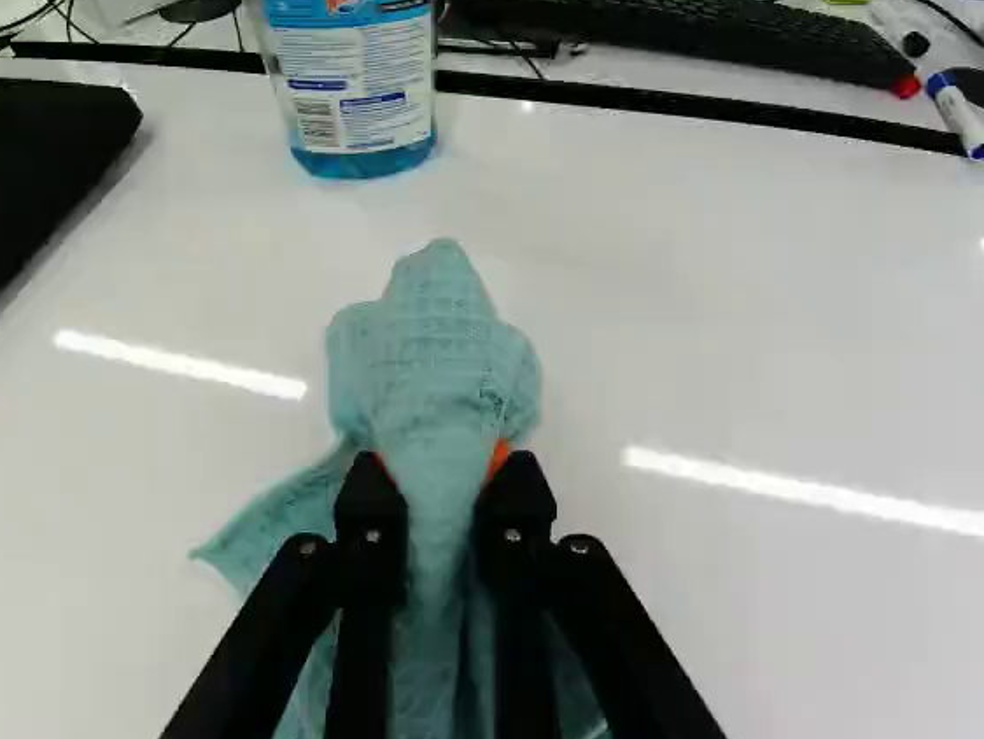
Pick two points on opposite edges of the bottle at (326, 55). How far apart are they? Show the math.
Physical span: about 10.3 cm
Endpoints: (263, 56), (431, 54)
Apparent span = sqrt((431 - 263)^2 + (56 - 54)^2) = 168 px
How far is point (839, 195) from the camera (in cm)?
30.9
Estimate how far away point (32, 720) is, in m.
0.153
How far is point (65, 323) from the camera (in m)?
0.250
